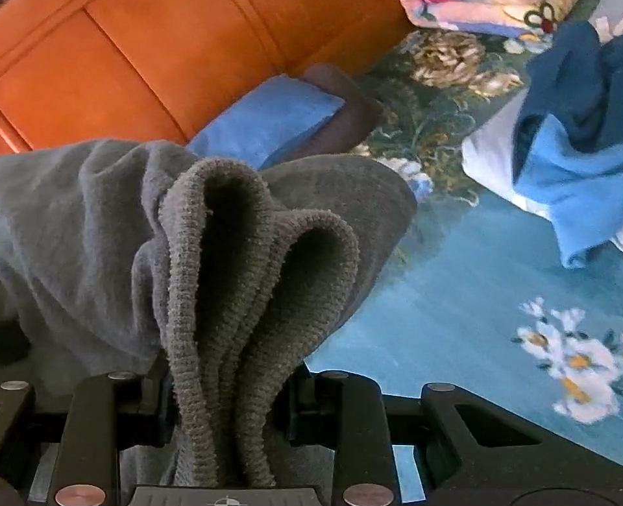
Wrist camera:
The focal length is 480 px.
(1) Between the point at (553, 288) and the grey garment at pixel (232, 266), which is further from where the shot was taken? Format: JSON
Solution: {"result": "point at (553, 288)"}
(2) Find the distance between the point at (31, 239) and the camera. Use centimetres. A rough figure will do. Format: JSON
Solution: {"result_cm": 15}
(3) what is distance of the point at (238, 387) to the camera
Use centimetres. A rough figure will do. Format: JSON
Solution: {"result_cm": 10}
